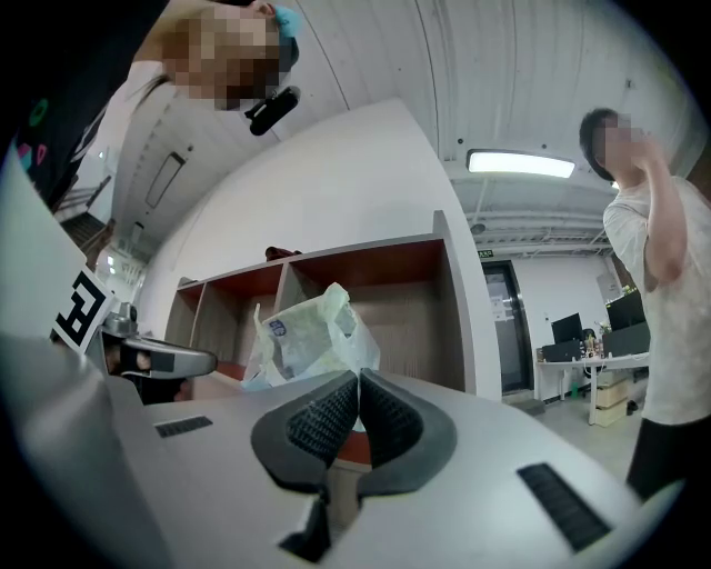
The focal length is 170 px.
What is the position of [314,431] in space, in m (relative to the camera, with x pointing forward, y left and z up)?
(0.062, 0.020, -0.068)

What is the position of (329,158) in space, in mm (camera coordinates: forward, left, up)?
(686, 136, 609)

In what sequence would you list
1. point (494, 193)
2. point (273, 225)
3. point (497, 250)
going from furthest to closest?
point (497, 250), point (494, 193), point (273, 225)

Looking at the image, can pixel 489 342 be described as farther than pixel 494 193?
No

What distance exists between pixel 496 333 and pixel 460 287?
172mm

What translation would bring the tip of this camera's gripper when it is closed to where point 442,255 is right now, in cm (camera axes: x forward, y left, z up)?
(11.3, -12.6, 9.6)

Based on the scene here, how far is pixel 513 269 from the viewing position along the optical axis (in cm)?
188.2

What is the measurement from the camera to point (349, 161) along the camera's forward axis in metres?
0.61

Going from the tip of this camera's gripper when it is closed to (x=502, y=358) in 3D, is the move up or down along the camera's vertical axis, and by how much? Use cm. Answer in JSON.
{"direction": "down", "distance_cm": 86.2}

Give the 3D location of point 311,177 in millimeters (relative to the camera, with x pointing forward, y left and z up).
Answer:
(651, 204, 476)

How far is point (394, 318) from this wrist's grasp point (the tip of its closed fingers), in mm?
228

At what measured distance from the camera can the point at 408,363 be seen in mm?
281

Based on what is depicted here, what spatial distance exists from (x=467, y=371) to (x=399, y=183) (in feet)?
1.71

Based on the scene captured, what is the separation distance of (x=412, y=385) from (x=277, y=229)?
63.9 centimetres

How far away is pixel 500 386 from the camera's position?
208mm

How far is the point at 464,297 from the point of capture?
0.552ft

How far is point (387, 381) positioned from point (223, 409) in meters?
0.08

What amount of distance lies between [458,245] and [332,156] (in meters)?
0.72

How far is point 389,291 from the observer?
1.126 feet

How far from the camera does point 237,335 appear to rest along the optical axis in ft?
1.45

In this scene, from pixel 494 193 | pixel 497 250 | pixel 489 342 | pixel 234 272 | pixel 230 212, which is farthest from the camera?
pixel 497 250

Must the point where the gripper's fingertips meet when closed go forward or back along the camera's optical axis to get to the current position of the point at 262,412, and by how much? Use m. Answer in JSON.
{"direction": "back", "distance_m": 0.058}

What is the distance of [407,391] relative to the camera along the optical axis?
0.246 feet

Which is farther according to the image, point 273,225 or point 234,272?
point 273,225

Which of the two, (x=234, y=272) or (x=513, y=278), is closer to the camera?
(x=234, y=272)

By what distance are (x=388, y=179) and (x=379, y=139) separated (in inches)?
14.42

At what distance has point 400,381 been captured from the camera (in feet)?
0.29
